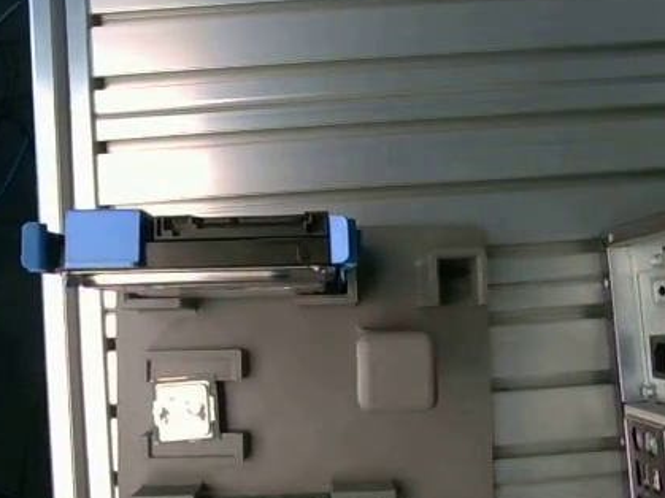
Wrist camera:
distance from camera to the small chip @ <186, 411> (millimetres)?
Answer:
348 mm
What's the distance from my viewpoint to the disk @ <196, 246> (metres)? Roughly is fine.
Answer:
0.22 m
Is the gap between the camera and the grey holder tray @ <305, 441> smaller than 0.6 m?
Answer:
yes
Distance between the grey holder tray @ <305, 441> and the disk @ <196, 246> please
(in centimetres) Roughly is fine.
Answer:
18 cm
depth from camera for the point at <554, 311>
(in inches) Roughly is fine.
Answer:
15 in
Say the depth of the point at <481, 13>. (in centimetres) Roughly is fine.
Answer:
39 cm
